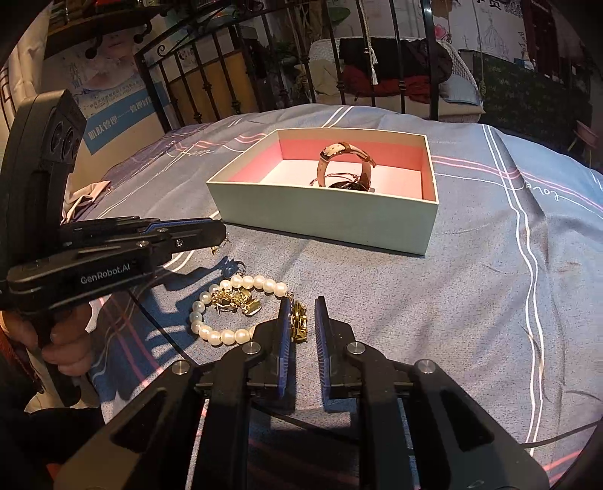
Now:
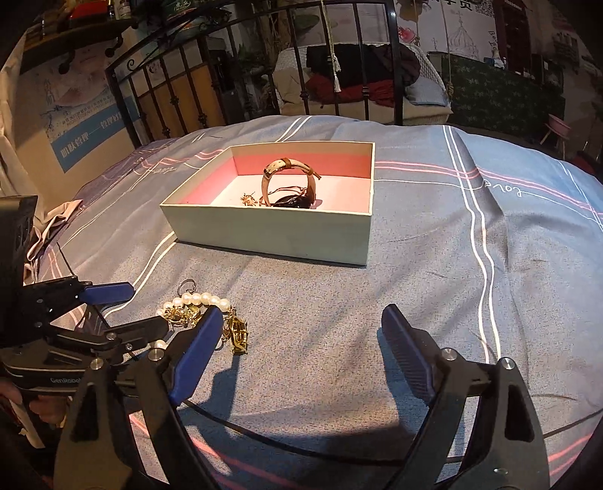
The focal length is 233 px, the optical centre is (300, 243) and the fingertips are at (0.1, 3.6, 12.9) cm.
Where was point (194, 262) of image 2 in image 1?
[243, 244]
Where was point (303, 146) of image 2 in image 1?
[353, 133]
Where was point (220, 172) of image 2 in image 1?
[266, 154]
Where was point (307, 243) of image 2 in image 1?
[369, 228]
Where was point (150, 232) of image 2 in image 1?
[190, 211]
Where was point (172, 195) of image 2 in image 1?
[219, 173]
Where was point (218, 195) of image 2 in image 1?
[264, 177]
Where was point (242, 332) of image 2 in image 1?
[302, 319]
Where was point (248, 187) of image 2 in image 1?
[296, 171]
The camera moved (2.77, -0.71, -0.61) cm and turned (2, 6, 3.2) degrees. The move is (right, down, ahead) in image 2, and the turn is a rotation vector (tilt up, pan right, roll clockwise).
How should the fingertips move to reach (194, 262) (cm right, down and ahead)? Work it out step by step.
In image 1: (243, 244)
Lens distortion: too large to triangulate
Depth ≈ 20.2 cm
Right of the camera ≈ -9.9 cm
Down from the camera ≈ 1.8 cm
Offset = (right, down, depth) − fingertips = (-9.9, 1.8, 20.2) − (0.1, 3.6, 12.9) = (-10.0, -1.8, 7.3) cm
If I closed now, would that point be between the fingertips? no
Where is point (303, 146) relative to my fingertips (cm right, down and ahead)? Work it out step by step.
In image 1: (353, 133)
Lens distortion: too large to triangulate
Depth ≈ 27.1 cm
Right of the camera ≈ 0.3 cm
Down from the camera ≈ -12.0 cm
Offset = (right, down, depth) − fingertips = (0.3, -12.0, 27.1) − (0.1, 3.6, 12.9) = (0.2, -15.6, 14.2) cm
If I closed now, would that point be between the fingertips? no
